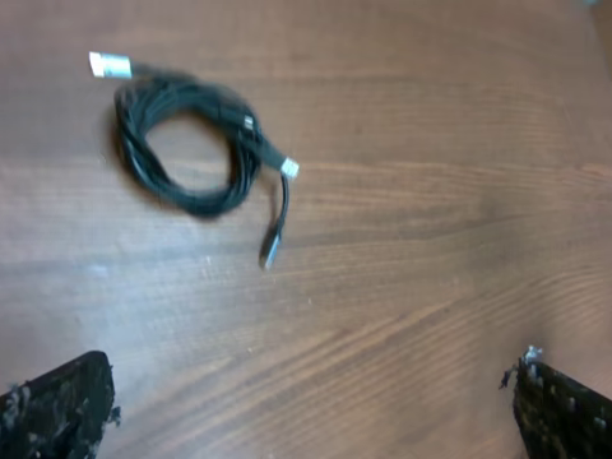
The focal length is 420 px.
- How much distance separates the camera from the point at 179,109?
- ~35.1 centimeters
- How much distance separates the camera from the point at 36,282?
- ~27.5 centimeters
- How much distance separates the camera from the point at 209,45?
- ~37.9 centimeters
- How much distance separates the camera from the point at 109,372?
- ~9.6 centimeters
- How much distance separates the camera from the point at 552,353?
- ~52.8 centimeters
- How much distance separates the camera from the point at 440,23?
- ~57.3 centimeters
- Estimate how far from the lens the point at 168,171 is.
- ~33.5 centimeters
